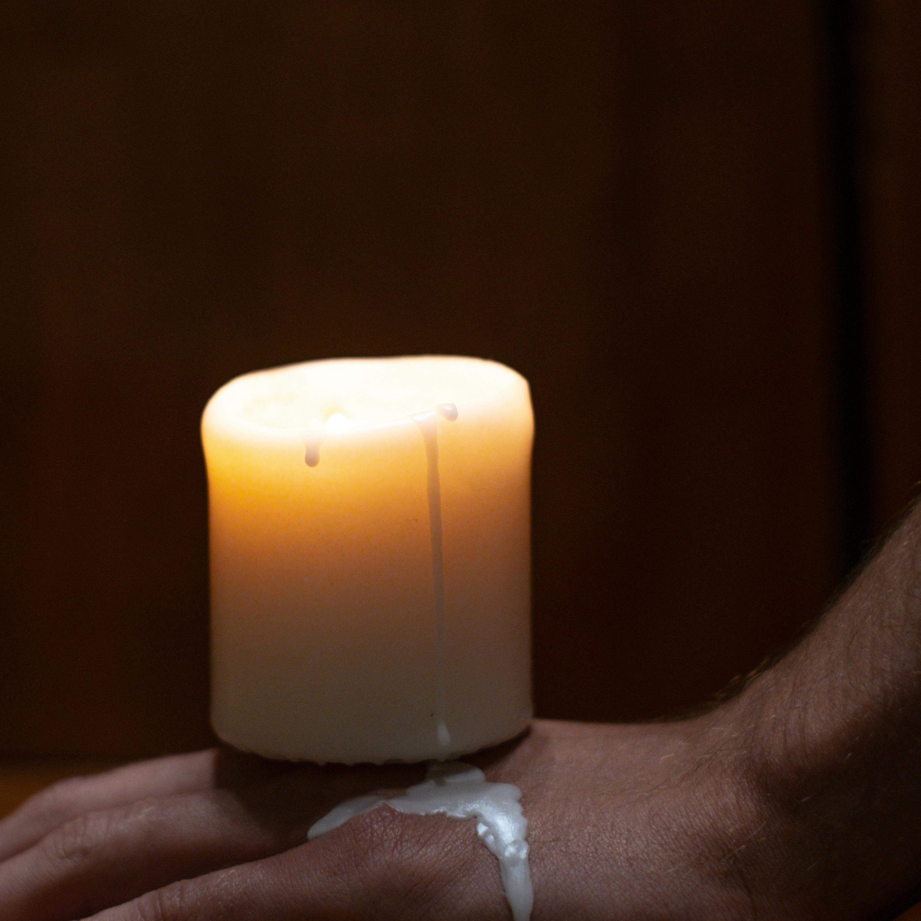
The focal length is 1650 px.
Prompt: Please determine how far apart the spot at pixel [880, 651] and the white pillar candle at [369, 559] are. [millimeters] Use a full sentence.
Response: The distance from the spot at pixel [880, 651] to the white pillar candle at [369, 559] is 97 millimeters.

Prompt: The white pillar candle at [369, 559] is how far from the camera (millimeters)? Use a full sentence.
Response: The depth of the white pillar candle at [369, 559] is 321 millimeters.

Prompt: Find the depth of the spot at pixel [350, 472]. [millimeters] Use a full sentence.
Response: The spot at pixel [350, 472] is at a depth of 319 millimeters.

